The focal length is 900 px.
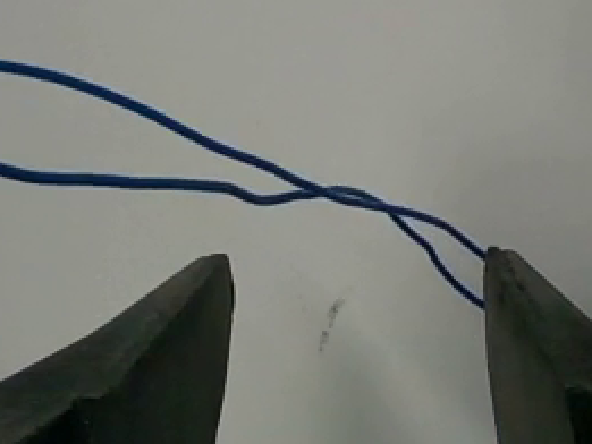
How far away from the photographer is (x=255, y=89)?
0.25m

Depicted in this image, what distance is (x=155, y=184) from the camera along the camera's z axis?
0.876 ft

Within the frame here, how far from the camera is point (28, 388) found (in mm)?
95

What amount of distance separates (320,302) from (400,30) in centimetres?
6.9

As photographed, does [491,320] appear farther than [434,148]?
No

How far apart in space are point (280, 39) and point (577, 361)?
167 mm

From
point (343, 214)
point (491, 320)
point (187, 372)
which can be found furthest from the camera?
point (343, 214)

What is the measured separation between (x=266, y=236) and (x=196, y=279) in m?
0.10

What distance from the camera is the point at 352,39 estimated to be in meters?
0.23

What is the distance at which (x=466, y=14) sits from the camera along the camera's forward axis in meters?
0.20

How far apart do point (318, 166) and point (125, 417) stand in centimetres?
13.9

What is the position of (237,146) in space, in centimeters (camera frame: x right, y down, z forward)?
(-1.6, -2.1, 24.8)

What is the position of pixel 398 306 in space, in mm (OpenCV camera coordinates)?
(23, 19, 202)

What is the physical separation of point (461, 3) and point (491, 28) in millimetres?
12

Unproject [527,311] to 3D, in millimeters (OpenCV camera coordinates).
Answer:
(29, 11, 111)

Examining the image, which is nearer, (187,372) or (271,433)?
(187,372)

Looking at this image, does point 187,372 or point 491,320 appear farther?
point 491,320

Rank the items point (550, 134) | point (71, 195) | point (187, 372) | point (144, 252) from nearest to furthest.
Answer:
point (187, 372) < point (550, 134) < point (144, 252) < point (71, 195)

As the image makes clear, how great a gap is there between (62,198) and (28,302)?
0.04 m

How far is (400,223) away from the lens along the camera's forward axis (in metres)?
0.20

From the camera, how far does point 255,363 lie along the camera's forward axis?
0.23 metres

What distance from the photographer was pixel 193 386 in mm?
122

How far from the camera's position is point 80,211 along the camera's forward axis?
0.959 ft
